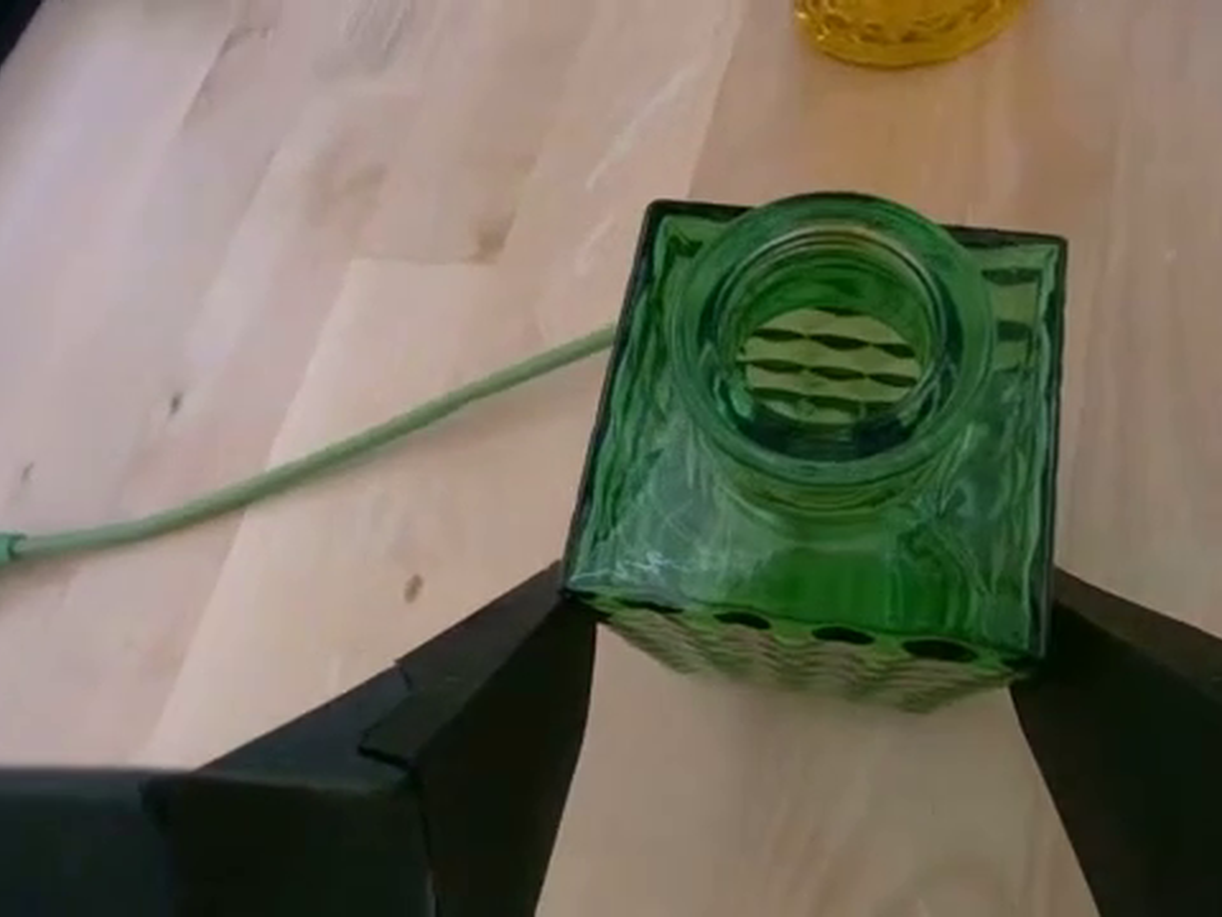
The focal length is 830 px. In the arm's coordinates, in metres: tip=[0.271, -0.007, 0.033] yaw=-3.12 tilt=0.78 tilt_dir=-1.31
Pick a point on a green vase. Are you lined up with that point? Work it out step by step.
Green vase: pixel (810, 543)
Spot straight below the gripper: (795, 610)
Offset right in the picture ≈ 0.006 m
Offset up in the picture ≈ 0.000 m
Picture right, in the arm's axes = (cos(yaw), sin(yaw)) = (cos(-3.12), sin(-3.12)) = (-1.000, -0.022)
Picture up, in the arm's axes = (-sin(yaw), cos(yaw)) = (0.022, -1.000)
Move = offset right × picture right + offset up × picture up = 0.006 × (-1.000, -0.022) + 0.000 × (0.022, -1.000) = (-0.006, 0.000) m
Target = tip + move = (0.271, -0.007) + (-0.006, 0.000) = (0.265, -0.007) m
Distance to move = √((-0.006)² + 0.000²) = 0.006 m
Lined up (within 0.02 m)? 0.006 < 0.02, so yes
